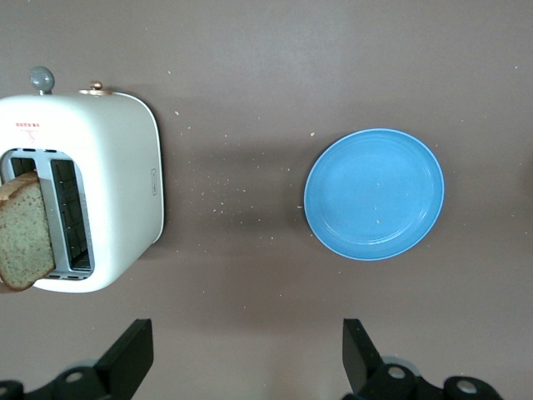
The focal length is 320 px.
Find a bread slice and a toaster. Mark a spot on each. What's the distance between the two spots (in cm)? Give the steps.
Bread slice: at (27, 256), depth ~ 32.3 cm
Toaster: at (89, 141), depth ~ 31.7 cm
Difference across the image ~ 13.3 cm
Depth difference = 32.3 - 31.7 = 0.6 cm
Distance = sqrt(difference across the image**2 + depth difference**2) = sqrt(13.3**2 + 0.6**2) = 13.3 cm
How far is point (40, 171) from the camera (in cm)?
33.2
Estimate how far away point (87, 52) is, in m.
0.442
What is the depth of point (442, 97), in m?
0.438
